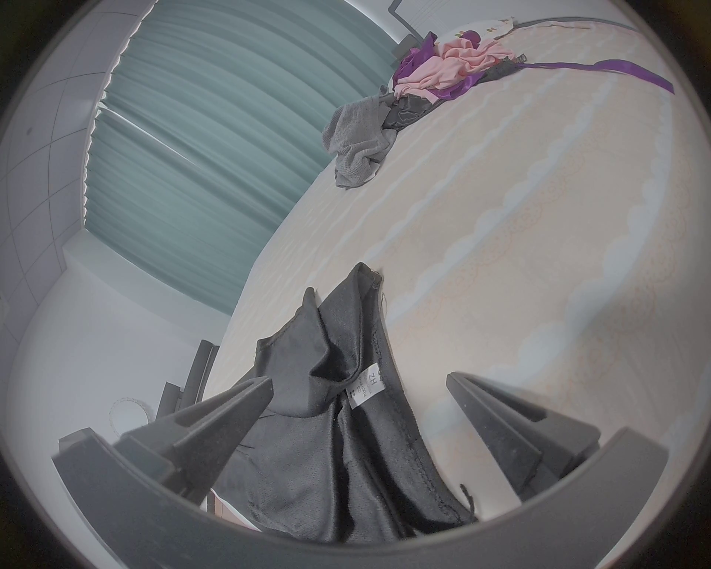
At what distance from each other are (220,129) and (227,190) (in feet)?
1.674

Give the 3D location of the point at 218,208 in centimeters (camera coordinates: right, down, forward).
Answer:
(-121.8, -68.5, 142.1)

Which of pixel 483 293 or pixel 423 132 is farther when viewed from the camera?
pixel 423 132

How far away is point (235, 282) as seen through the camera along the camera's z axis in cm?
199.3

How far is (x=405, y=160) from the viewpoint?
246mm

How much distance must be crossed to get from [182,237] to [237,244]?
629 millimetres

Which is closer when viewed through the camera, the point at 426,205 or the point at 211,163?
the point at 426,205

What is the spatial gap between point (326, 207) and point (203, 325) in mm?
2469

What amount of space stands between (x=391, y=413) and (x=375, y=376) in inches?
1.03

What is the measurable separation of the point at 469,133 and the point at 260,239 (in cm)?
187.5

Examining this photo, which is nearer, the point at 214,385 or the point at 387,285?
the point at 387,285

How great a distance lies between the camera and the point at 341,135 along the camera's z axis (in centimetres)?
30.5

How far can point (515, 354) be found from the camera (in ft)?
0.222

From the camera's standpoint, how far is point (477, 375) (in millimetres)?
76

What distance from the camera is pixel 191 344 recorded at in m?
1.877

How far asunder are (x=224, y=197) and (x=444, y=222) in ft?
6.093

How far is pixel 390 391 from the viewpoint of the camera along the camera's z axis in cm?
10.5

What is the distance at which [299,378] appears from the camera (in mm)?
160

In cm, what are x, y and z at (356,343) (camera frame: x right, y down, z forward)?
(0.1, 4.1, 13.3)

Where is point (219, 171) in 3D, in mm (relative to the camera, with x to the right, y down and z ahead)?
(-1106, -923, 1218)

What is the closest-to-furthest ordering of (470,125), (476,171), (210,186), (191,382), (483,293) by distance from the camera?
(483,293) < (476,171) < (470,125) < (210,186) < (191,382)

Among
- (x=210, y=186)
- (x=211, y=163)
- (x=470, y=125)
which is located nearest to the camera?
(x=470, y=125)

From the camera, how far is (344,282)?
0.169m
